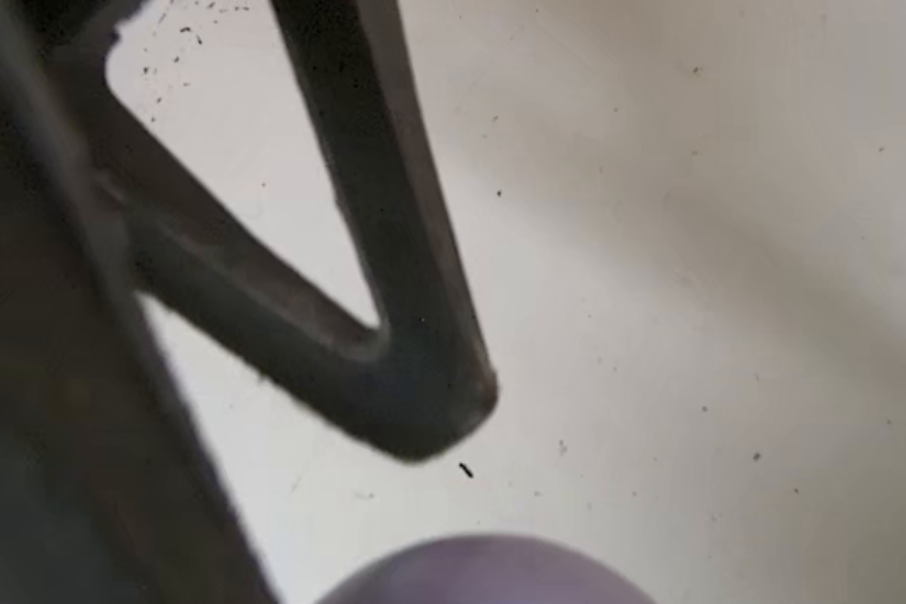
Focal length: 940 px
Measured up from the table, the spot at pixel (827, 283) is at 0mm.
